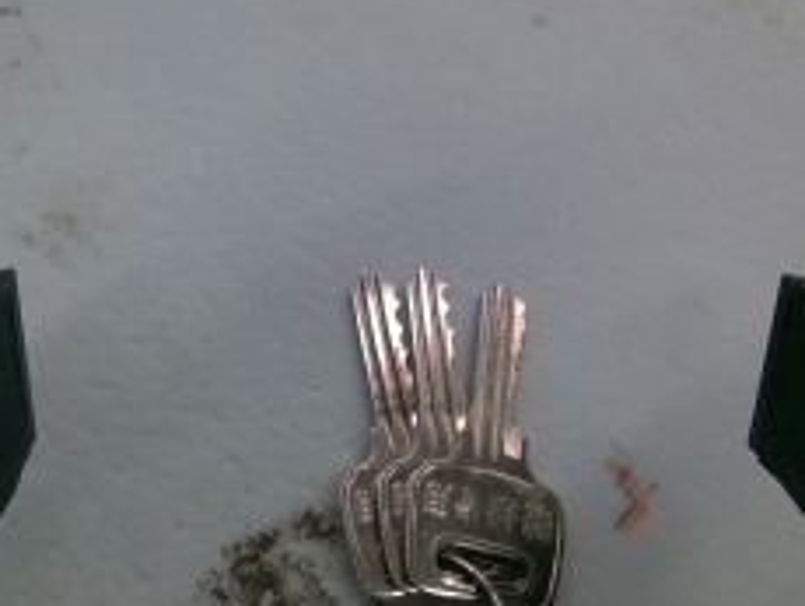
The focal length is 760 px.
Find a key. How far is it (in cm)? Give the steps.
Pixel: (488, 513)
Edges: (484, 295), (484, 572)
Size in the image = 572 - 295 = 277 px
Physical size ~ 4.5 cm
Distance = focal length * physical size / size in the image = 760 * 4.5 / 277 = 12.3 cm
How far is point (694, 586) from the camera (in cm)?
11.4
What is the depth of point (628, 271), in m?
0.14
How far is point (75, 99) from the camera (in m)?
0.15
